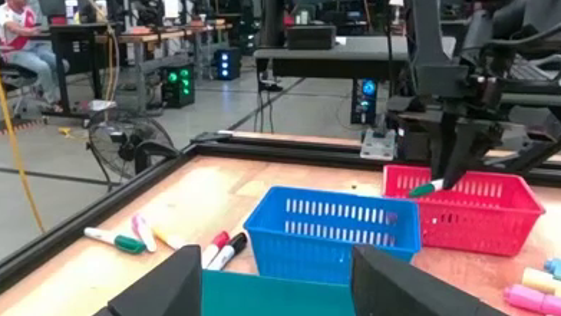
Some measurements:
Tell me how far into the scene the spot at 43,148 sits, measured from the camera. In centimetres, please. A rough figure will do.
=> 327 cm
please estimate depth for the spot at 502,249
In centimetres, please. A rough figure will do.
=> 49 cm
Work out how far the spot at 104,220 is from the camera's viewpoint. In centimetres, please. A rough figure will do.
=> 55 cm
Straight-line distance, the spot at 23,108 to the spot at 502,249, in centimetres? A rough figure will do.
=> 379 cm
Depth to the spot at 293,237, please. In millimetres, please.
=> 416 mm
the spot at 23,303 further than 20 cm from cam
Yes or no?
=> yes
